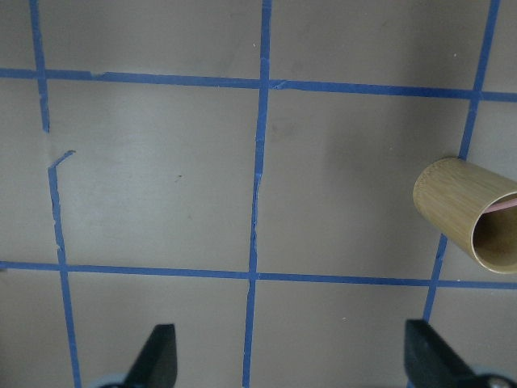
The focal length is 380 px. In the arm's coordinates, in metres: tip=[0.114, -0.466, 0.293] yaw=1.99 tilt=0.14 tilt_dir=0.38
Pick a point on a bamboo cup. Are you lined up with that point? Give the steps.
Bamboo cup: pixel (455, 191)
Going straight down, the gripper lands at: (271, 180)
Gap right in the image ≈ 0.179 m
Gap up in the image ≈ 0.001 m
Image right, in the arm's axes = (cos(yaw), sin(yaw)) = (cos(1.99), sin(1.99)) = (-0.407, 0.913)
Image up, in the arm's axes = (-sin(yaw), cos(yaw)) = (-0.913, -0.407)
Move = gap right * image right + gap up * image up = 0.179 * (-0.407, 0.913) + 0.001 * (-0.913, -0.407) = (-0.074, 0.163) m
New position = tip + move = (0.114, -0.466) + (-0.074, 0.163) = (0.040, -0.303) m
Length of the move = sqrt((-0.074)^2 + 0.163^2) = 0.179 m
Lined up (within 0.02 m)? 0.179 >= 0.02, so no
